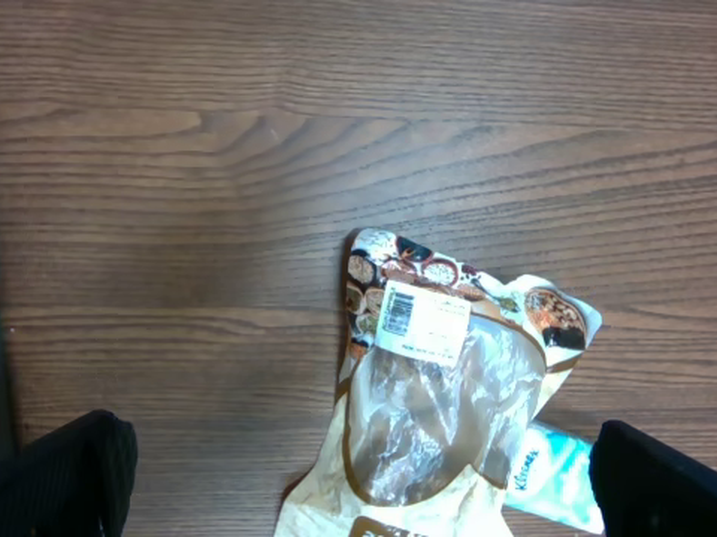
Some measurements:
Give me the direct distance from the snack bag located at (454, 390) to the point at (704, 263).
~21.1 centimeters
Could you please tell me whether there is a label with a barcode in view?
Yes, there is a white label with a barcode.
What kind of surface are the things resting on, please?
A brown wood-grain surface.
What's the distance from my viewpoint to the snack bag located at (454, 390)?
~27.5 centimeters
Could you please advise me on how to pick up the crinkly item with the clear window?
Pinch it gently by an edge.
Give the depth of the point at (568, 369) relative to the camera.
~29.0 centimeters
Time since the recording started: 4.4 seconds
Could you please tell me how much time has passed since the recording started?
4.4 seconds
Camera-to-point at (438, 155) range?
~31.6 centimeters
